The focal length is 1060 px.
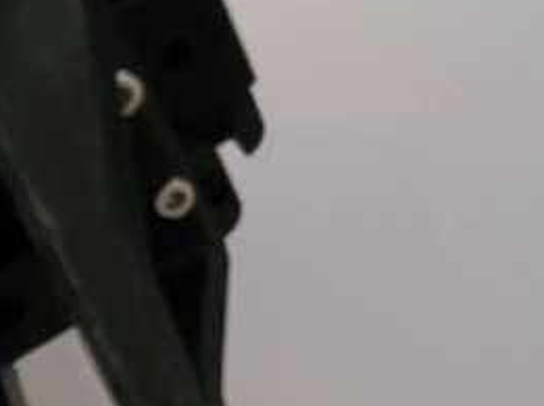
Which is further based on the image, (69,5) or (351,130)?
(351,130)

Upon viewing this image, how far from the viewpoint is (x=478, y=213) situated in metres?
0.886

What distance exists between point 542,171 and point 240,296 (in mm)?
283

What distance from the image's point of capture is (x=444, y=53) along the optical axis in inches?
33.79

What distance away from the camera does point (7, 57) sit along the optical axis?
0.428 feet

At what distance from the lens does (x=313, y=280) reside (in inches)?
33.30

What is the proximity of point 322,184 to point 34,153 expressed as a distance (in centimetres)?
71.7

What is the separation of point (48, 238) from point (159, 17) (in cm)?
6.3

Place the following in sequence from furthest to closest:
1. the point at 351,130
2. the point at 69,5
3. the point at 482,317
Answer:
the point at 482,317
the point at 351,130
the point at 69,5

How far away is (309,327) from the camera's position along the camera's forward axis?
2.788ft

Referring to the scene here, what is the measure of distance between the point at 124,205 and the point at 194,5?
6.1 centimetres

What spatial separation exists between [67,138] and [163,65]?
0.059m

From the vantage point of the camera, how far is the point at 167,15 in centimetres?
17.2

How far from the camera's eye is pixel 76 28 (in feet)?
0.429

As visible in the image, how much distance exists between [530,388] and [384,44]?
0.330 metres

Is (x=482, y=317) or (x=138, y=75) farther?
(x=482, y=317)

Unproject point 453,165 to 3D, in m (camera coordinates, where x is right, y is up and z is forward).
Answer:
(0.148, 0.031, 0.873)

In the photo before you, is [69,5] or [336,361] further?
[336,361]

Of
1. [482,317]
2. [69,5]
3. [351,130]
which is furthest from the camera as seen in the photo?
[482,317]

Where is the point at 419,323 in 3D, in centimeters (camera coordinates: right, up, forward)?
(12.3, -10.0, 88.2)

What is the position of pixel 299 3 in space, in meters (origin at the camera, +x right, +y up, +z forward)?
(0.021, 0.153, 0.816)

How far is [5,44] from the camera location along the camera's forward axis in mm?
131

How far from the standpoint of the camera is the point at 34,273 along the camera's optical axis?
169mm
